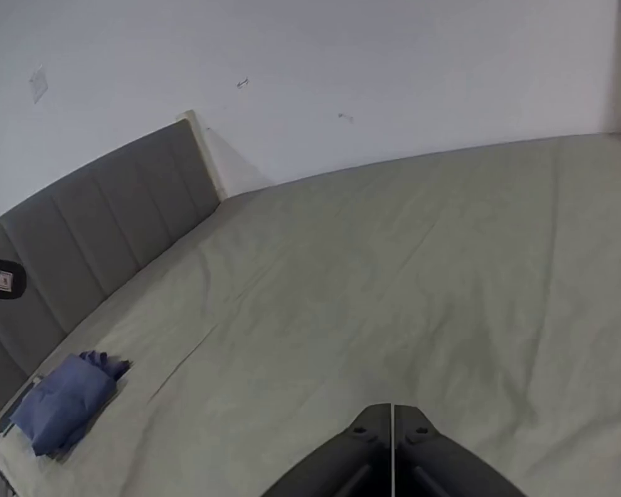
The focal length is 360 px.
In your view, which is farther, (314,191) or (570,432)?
(314,191)

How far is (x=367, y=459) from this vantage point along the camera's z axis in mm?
76

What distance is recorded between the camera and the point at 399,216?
0.750 m

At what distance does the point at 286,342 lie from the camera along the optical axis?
50.2 cm

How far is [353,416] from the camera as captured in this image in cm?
34.9

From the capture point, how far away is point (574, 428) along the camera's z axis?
0.228 m

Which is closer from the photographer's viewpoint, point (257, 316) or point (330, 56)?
point (257, 316)

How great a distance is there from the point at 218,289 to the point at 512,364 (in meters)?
0.581

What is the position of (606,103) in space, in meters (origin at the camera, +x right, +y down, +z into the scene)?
(0.846, -0.452, 0.745)

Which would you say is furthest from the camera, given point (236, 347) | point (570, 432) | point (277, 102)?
point (277, 102)

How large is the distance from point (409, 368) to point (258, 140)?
3.544 ft

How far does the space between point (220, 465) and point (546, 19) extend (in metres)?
1.219

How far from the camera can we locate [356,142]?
113.5 centimetres

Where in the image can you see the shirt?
[66,400]

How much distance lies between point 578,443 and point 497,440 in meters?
0.075

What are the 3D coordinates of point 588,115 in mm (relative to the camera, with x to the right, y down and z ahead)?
(799, -414, 788)

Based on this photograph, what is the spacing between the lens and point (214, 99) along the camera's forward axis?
1248 millimetres

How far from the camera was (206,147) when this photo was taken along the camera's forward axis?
131.5 cm
